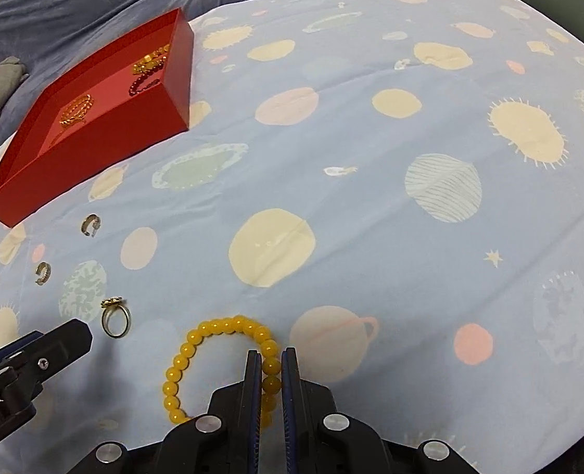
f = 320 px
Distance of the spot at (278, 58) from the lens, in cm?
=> 27.0 centimeters
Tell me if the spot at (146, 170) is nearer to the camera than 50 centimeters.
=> yes
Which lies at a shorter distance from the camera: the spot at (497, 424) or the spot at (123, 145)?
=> the spot at (497, 424)
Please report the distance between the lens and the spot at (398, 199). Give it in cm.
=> 16.6 centimeters
